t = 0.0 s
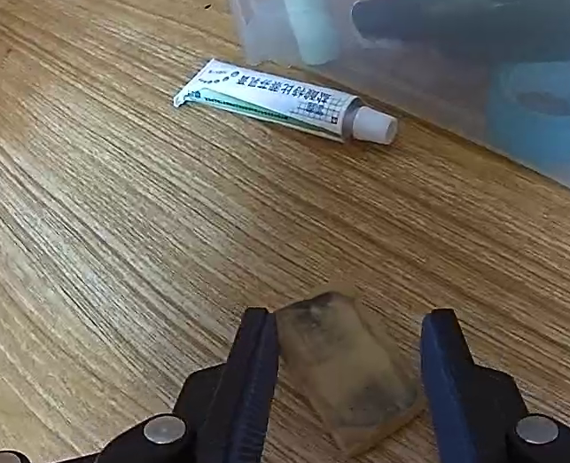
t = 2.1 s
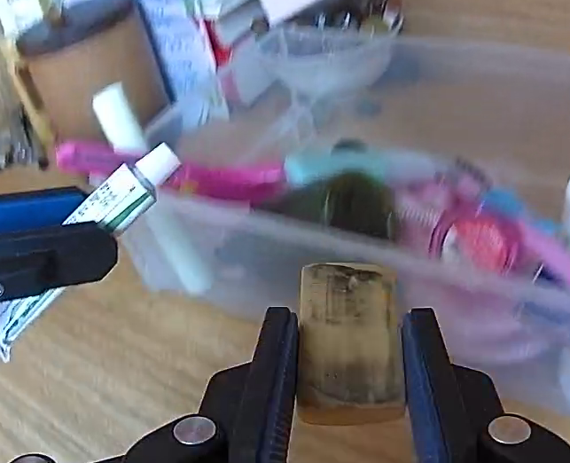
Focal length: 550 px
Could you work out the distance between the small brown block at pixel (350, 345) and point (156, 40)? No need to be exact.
13 in
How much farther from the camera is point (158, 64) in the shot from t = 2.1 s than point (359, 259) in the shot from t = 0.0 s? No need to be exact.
10 in
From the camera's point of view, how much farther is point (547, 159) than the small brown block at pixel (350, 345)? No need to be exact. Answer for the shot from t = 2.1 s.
6 in
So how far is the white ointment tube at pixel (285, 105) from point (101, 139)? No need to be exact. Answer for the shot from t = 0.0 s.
3 in
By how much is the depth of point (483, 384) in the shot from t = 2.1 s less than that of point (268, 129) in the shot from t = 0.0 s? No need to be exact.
4 in
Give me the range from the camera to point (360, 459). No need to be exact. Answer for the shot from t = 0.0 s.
5 in
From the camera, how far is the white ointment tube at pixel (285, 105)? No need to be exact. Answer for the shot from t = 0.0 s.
7 in
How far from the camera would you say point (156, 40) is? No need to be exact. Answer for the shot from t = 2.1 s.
15 in
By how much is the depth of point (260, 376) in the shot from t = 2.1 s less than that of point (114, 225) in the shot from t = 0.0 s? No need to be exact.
3 in
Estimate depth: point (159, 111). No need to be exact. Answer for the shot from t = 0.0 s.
8 in
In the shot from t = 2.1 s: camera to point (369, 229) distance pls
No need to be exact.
8 in
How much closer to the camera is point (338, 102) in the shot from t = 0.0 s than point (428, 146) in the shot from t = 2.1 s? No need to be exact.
6 in
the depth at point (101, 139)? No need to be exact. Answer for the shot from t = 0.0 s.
8 in
